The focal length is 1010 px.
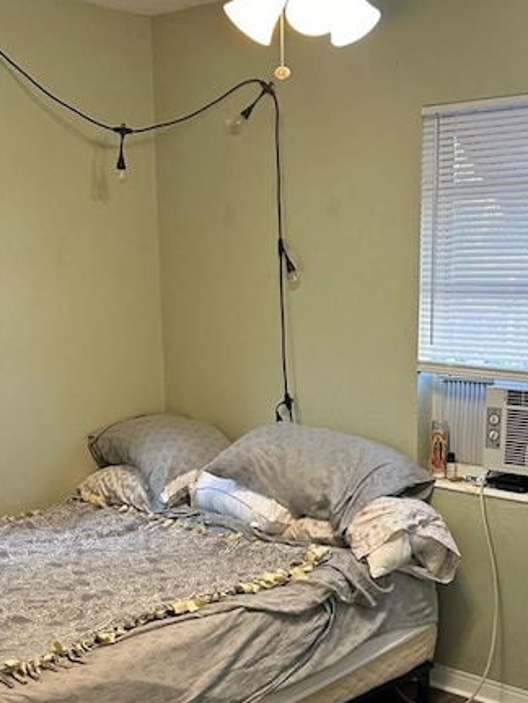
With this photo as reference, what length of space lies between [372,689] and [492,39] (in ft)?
7.16

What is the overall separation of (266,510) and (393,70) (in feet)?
5.32

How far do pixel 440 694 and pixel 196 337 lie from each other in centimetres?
184

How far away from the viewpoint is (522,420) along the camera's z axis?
11.1 ft

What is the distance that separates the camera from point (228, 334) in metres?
4.31

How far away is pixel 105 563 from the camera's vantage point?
3302 millimetres

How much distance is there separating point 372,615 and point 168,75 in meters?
2.51

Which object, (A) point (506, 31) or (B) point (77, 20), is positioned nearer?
(A) point (506, 31)

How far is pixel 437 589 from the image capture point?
3.62 metres

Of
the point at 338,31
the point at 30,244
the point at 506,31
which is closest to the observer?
the point at 338,31

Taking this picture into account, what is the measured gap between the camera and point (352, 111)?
12.5ft

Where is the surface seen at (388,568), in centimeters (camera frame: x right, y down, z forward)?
(40, 70, 315)

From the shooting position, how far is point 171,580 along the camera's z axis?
3106 mm

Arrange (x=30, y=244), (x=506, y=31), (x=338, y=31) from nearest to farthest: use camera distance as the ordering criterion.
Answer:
(x=338, y=31), (x=506, y=31), (x=30, y=244)

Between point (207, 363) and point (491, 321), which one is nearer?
point (491, 321)

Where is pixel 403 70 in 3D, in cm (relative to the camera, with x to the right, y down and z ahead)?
(49, -98, 364)

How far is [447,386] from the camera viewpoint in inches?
145

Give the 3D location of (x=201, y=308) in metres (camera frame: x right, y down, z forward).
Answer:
(-0.27, -0.18, 4.42)

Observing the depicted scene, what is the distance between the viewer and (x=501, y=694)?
3477mm

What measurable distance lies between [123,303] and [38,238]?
476 millimetres

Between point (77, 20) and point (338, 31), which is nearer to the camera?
point (338, 31)

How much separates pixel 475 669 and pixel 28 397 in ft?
6.77

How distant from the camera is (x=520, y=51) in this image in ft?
10.9
